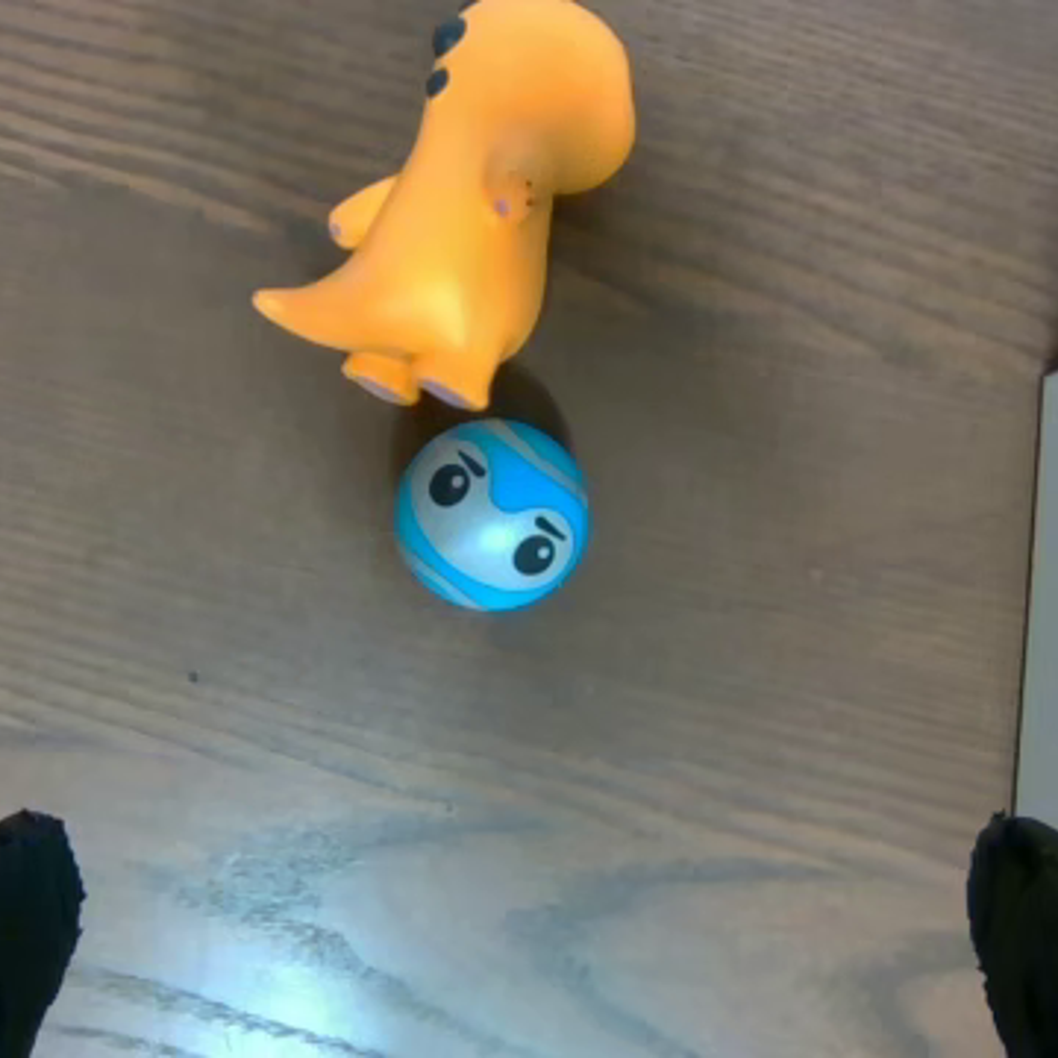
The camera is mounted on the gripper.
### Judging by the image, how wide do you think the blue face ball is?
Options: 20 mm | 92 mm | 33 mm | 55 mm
55 mm

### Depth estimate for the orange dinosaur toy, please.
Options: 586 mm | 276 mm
276 mm

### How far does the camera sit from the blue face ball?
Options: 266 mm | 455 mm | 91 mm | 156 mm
266 mm

